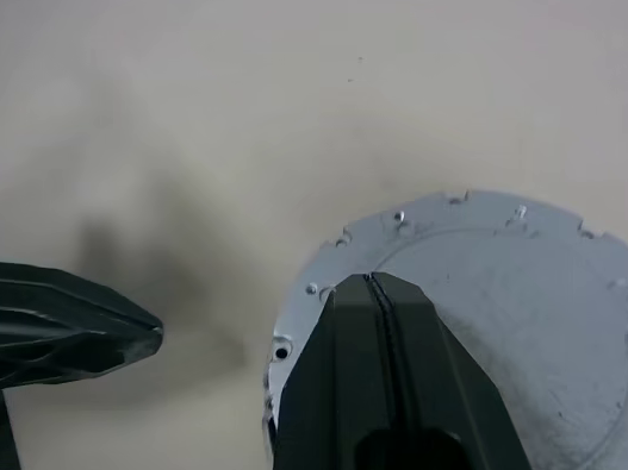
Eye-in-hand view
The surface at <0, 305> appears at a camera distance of 11.3 centimetres.
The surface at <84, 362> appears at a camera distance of 11.8 centimetres.
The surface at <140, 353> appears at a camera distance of 12.1 centimetres.
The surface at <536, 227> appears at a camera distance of 10.6 centimetres.
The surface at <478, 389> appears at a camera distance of 6.6 centimetres.
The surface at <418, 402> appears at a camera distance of 6.0 centimetres.
